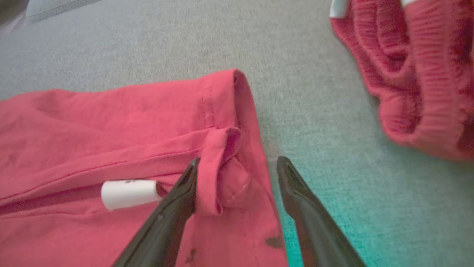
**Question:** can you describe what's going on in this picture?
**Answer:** a gripper with two dark fingers is reaching down over a piece of reddish-pink fabric with a white tag on it. another bunched-up piece of similar fabric lies off to the upper right. everything rests on a plain greyish surface with a teal tint toward the bottom right.

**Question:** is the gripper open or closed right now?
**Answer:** it's open, with a gap between the two fingers.

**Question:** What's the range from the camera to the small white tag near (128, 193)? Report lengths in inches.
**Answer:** 3.5 inches

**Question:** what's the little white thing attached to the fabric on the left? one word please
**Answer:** tag

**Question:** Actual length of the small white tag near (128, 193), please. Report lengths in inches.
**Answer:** 1.1 inches

